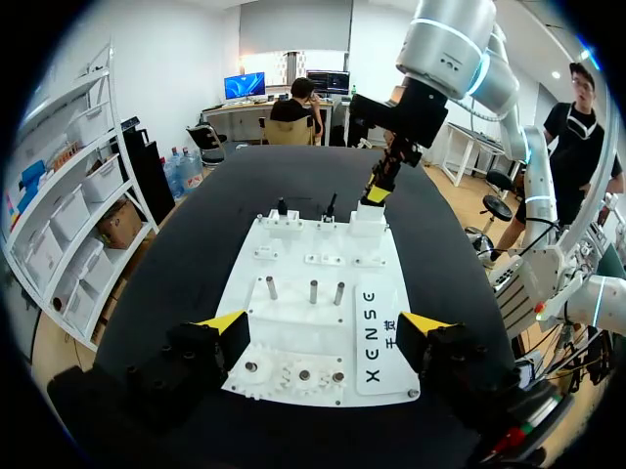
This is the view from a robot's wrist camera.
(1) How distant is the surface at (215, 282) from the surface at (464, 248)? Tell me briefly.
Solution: About 0.460 m.
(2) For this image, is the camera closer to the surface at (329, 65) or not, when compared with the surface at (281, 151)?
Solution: No.
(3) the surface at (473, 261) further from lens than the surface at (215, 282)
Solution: Yes.
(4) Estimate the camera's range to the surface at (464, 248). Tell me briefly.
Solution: The surface at (464, 248) sits about 0.353 m away.
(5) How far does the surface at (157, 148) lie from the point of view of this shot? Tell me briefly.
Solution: The surface at (157, 148) sits about 1.471 m away.
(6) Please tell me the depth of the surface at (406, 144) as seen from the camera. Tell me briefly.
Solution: The camera is 0.221 m from the surface at (406, 144).
